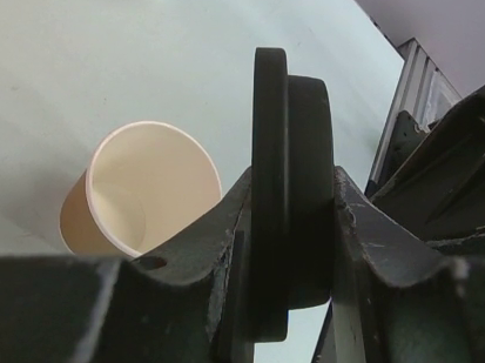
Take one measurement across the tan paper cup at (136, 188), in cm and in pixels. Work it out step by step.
True span ~ 10.9 cm
Endpoints: (65, 240), (198, 144)
Span in the image = sqrt((198 - 65)**2 + (240 - 144)**2) = 164 px
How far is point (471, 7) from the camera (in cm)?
79.1
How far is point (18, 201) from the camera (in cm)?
30.4
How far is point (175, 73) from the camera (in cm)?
44.3
